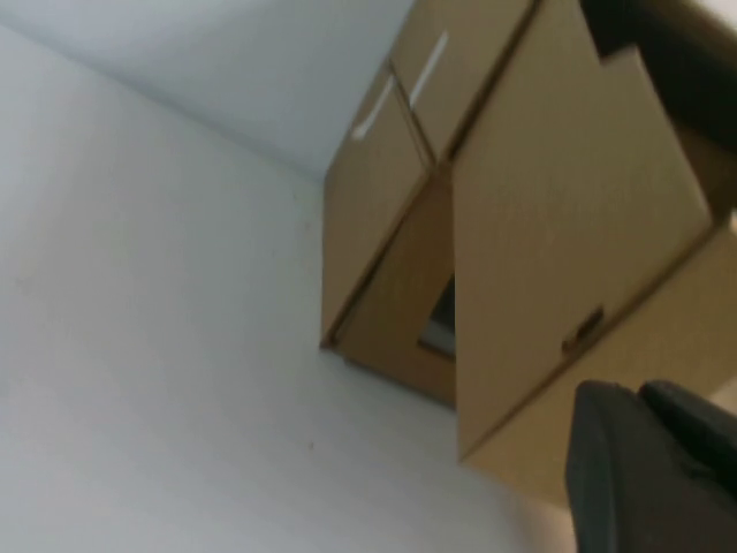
How much distance separates the camera from pixel (458, 86)? Give it in cm.
Answer: Looks like 42.3 centimeters.
Which object lies further away from the lens, pixel (729, 466) or pixel (532, 123)?
Answer: Farther: pixel (532, 123)
Nearer to camera: pixel (712, 191), or pixel (691, 424)?
Answer: Pixel (691, 424) is the nearer one.
